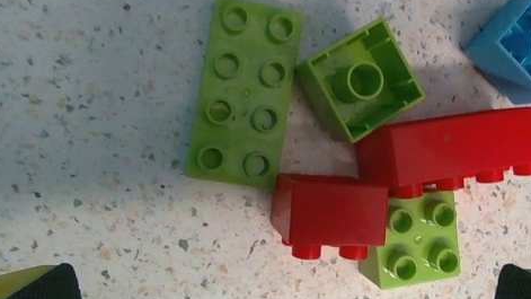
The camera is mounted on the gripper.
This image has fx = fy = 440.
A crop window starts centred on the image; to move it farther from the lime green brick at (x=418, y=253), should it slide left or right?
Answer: left
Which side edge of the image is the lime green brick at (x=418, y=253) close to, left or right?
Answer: right
